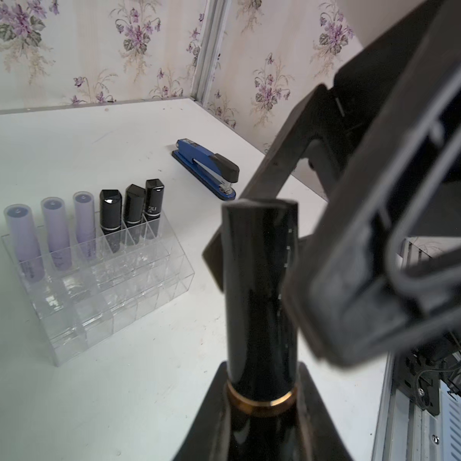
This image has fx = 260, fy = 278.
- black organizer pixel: Not in this picture.
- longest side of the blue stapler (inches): 6
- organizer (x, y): column 140, row 307
